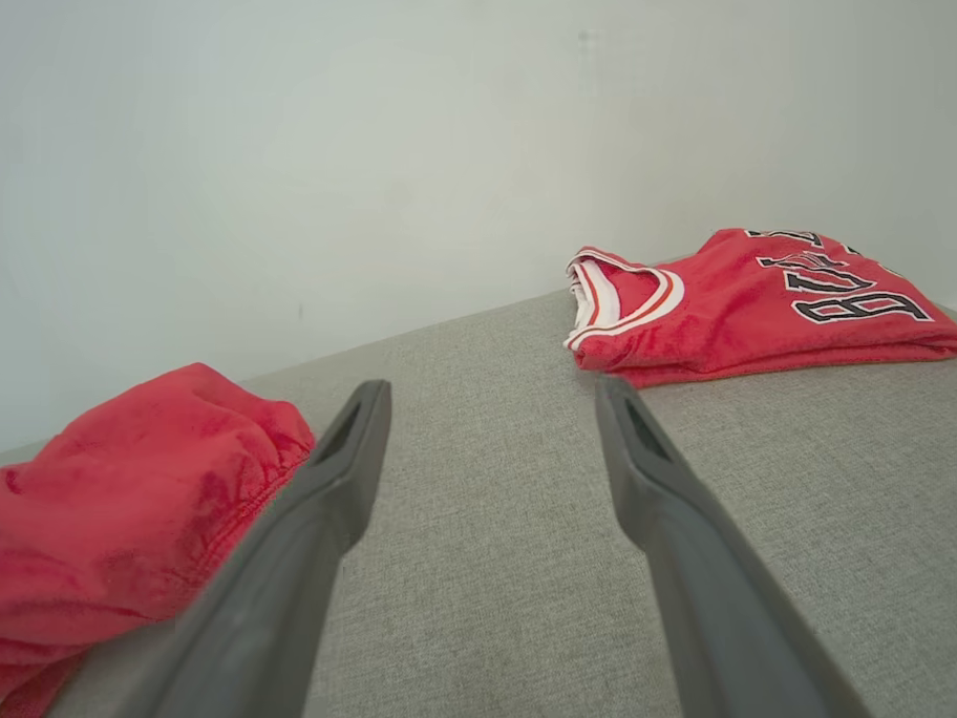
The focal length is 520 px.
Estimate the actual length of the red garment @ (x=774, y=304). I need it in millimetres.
Around 203 mm

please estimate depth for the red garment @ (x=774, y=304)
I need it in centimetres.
Around 30.0 cm

